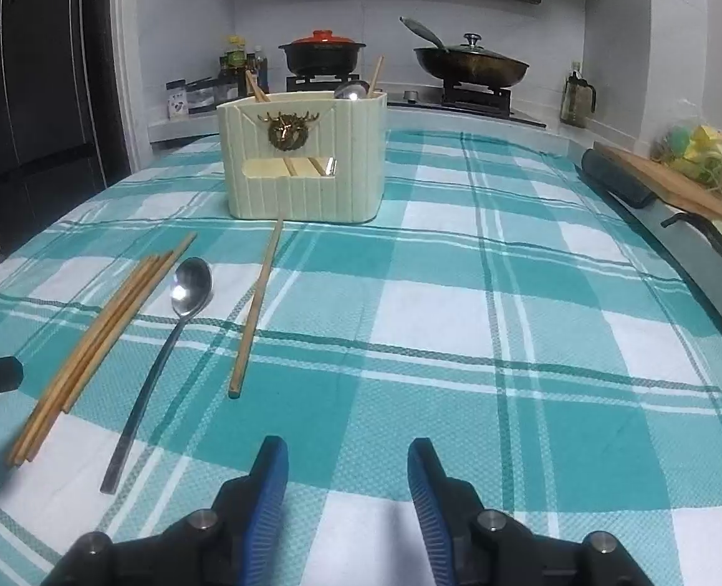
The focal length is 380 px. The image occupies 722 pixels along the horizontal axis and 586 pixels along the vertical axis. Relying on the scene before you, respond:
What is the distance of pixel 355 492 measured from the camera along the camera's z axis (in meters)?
0.14

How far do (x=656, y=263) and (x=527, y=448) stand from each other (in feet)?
1.12

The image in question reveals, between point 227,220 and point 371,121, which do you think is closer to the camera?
point 371,121

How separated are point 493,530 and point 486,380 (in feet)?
0.46

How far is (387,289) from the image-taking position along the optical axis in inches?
10.85

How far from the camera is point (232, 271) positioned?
0.29m

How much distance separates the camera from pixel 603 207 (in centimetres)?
48.9

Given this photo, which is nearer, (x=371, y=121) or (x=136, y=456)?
(x=136, y=456)

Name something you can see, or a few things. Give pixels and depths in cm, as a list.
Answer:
- cream holder (304, 160): 34.0 cm
- teal checked cloth (477, 350): 22.2 cm
- pan (471, 64): 80.9 cm
- red-lidded pot (323, 53): 89.8 cm

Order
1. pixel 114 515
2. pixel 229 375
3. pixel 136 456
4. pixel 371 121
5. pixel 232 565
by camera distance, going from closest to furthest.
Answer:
pixel 232 565 → pixel 114 515 → pixel 136 456 → pixel 229 375 → pixel 371 121

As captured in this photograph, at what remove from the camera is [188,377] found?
0.20 metres

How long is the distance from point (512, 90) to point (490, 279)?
1.19 m

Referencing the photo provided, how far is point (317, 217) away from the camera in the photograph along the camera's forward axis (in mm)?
371

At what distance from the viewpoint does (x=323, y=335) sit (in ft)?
0.76

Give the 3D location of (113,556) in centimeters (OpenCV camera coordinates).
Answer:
(-5.5, 5.6, 5.6)

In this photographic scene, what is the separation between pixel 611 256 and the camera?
0.35 m

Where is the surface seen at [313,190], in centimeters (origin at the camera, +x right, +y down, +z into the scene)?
(-4.5, -9.9, 35.7)

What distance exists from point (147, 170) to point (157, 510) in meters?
0.68
